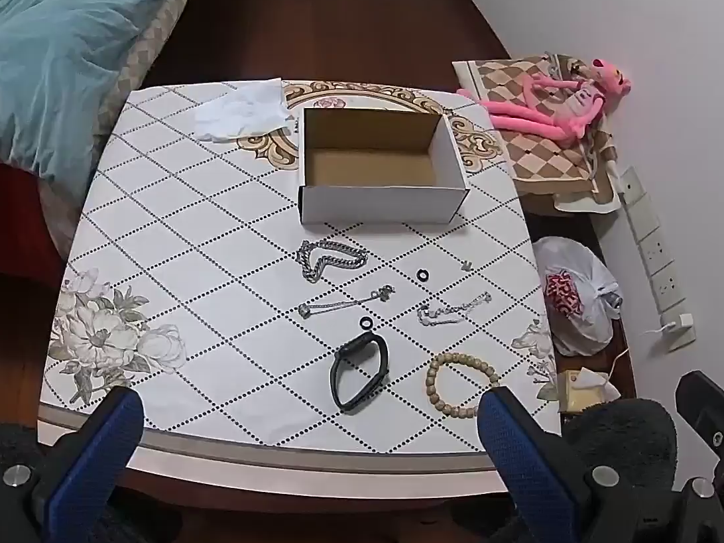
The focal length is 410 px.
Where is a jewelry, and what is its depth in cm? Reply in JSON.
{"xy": [358, 255], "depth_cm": 44.7}
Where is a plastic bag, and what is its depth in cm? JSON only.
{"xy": [583, 294], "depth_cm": 72.2}
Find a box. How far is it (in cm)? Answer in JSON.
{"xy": [369, 166], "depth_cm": 50.3}
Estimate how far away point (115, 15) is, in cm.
52.2
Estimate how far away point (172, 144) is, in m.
0.52
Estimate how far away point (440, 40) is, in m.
1.41
